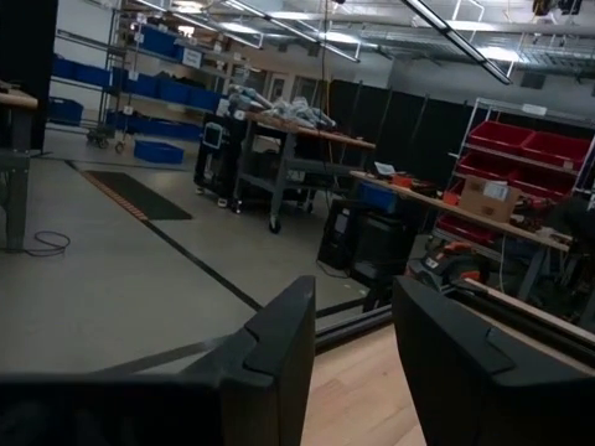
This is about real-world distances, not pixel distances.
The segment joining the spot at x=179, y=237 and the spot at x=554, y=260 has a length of 2.94 m.
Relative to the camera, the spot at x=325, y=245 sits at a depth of 3.36 m.
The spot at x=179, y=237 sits 3.12 m from the camera.
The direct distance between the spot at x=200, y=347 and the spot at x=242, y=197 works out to 2.44 m.
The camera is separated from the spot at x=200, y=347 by 1.86 m.
